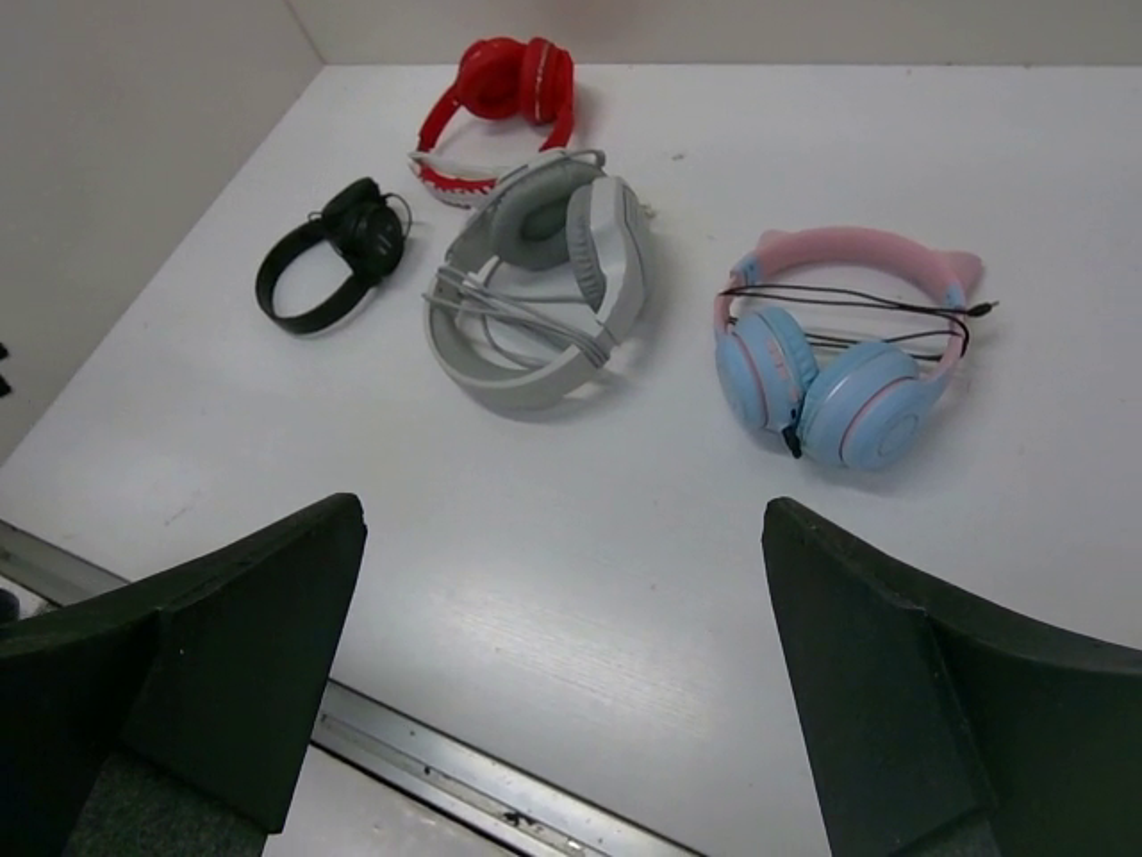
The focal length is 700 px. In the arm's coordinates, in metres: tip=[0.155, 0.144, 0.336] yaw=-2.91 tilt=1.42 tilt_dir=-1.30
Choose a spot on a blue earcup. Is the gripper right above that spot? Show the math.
Blue earcup: pixel (869, 402)
Going straight down, the gripper lands at: (733, 728)
Gap right in the image ≈ 0.107 m
Gap up in the image ≈ 0.169 m
Image right, in the arm's axes = (cos(yaw), sin(yaw)) = (cos(-2.91), sin(-2.91)) = (-0.973, -0.230)
Image up, in the arm's axes = (-sin(yaw), cos(yaw)) = (0.230, -0.973)
Move = gap right * image right + gap up * image up = 0.107 * (-0.973, -0.230) + 0.169 * (0.230, -0.973) = (-0.065, -0.189) m
New position = tip + move = (0.155, 0.144) + (-0.065, -0.189) = (0.090, -0.045) m
Distance to move = sqrt((-0.065)^2 + (-0.189)^2) = 0.200 m
Lined up (within 0.02 m)? 0.200 >= 0.02, so no
